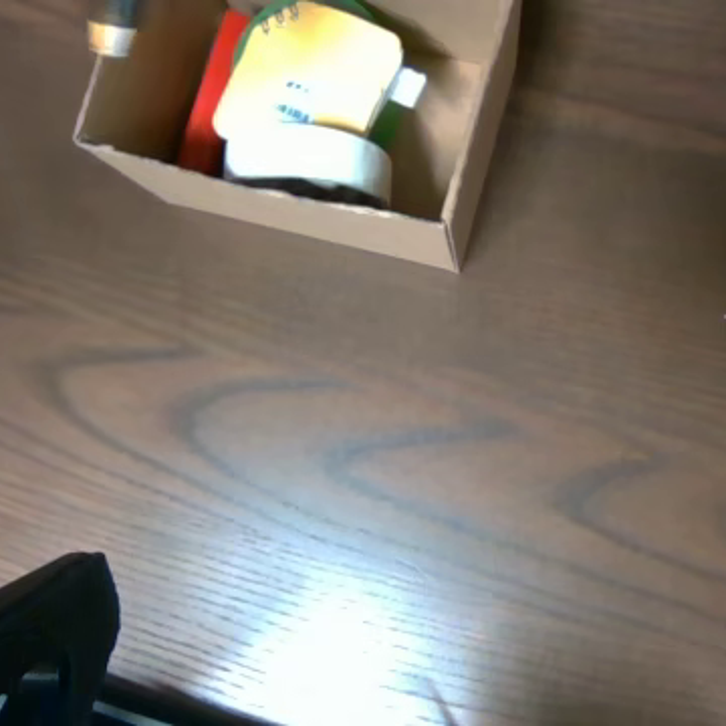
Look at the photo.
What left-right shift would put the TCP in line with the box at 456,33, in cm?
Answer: Right: 1.8cm
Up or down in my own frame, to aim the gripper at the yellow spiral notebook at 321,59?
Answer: Up
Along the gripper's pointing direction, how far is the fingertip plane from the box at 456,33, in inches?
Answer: 13.9in
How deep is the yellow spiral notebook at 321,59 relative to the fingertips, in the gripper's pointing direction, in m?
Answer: 0.261m
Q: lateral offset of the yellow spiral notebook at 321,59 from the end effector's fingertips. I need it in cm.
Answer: Left: 4.8cm
